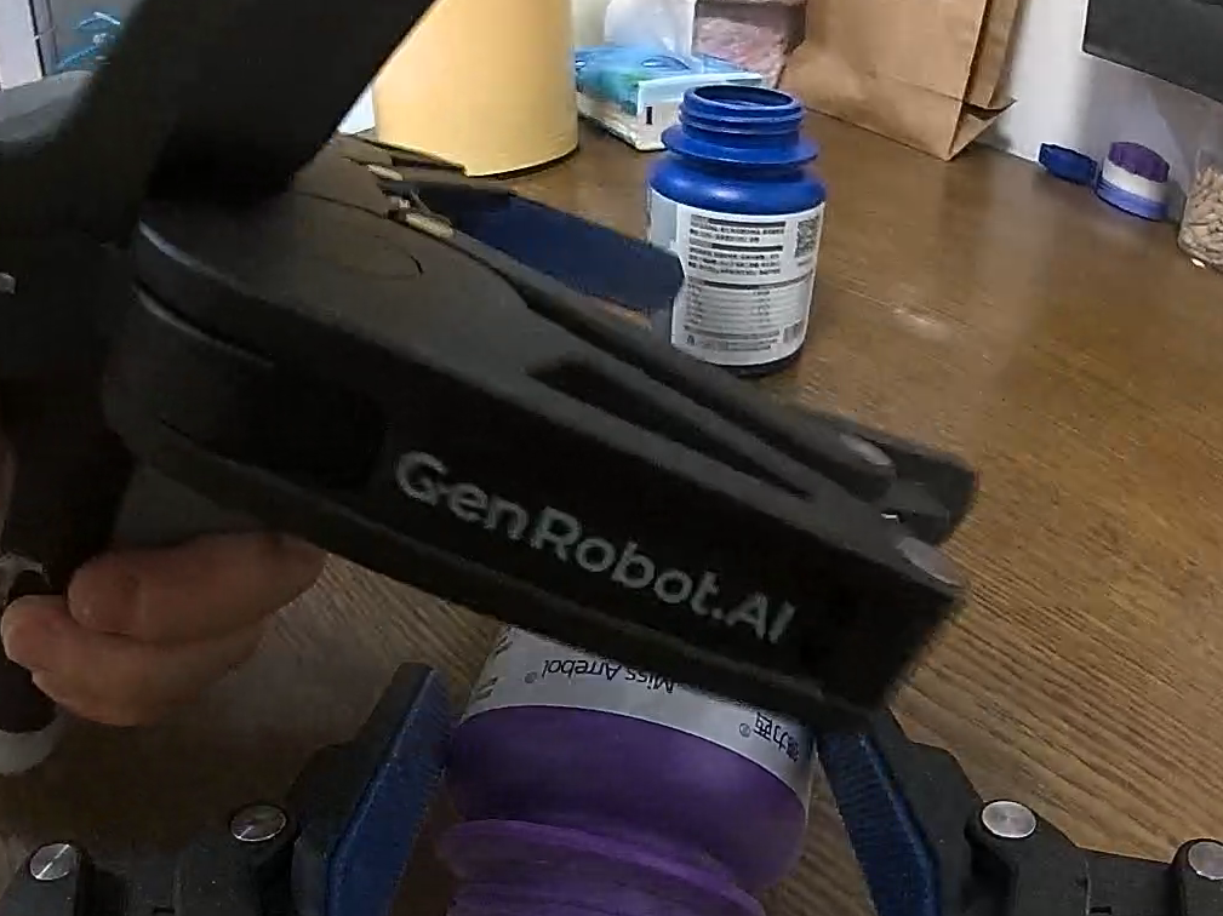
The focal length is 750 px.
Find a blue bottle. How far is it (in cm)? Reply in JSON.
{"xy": [735, 184], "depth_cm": 23.1}
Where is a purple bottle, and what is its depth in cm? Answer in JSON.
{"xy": [633, 813], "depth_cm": 9.2}
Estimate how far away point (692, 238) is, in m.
0.240
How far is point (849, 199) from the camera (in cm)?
42.7
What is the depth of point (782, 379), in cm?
27.5
